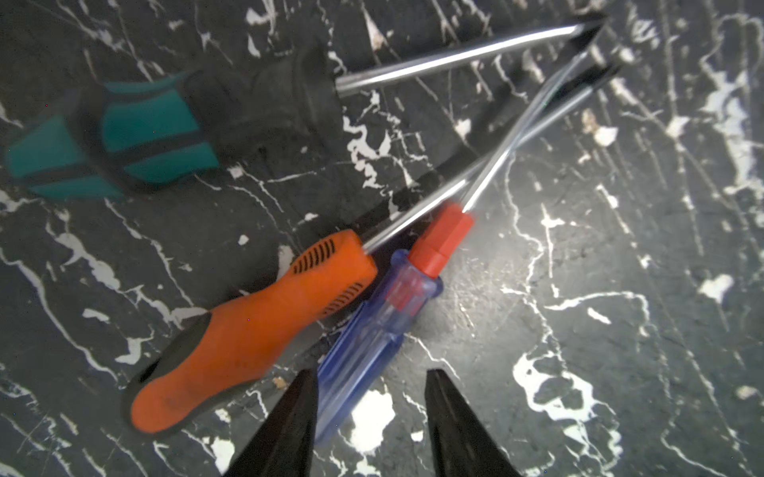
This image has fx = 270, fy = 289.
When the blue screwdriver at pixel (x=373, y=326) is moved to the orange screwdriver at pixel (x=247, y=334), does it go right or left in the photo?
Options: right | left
left
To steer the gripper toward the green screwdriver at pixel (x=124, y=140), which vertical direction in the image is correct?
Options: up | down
up
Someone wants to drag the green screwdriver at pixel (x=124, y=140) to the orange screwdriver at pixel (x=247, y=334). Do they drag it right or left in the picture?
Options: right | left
right
